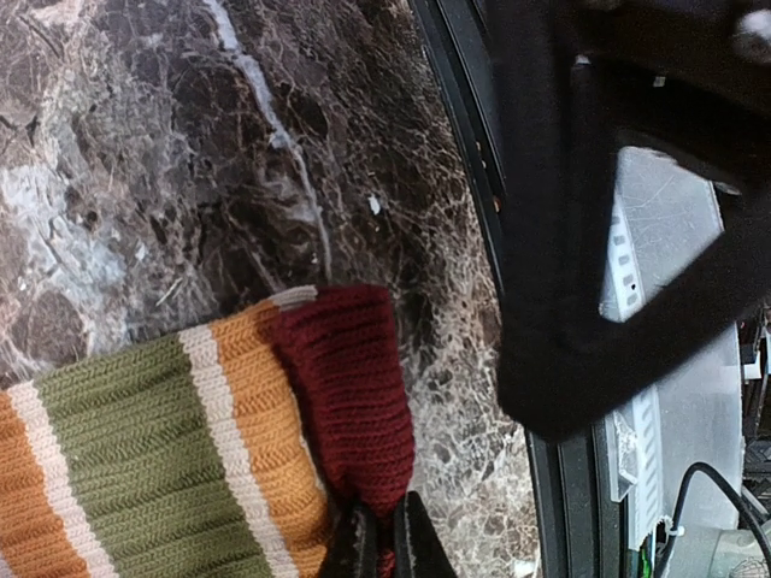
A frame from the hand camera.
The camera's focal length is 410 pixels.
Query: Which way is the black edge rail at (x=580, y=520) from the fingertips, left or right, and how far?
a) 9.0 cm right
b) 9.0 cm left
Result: a
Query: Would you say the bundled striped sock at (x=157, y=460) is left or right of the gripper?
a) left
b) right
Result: a
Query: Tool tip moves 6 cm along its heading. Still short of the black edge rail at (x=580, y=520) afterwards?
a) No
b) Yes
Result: a
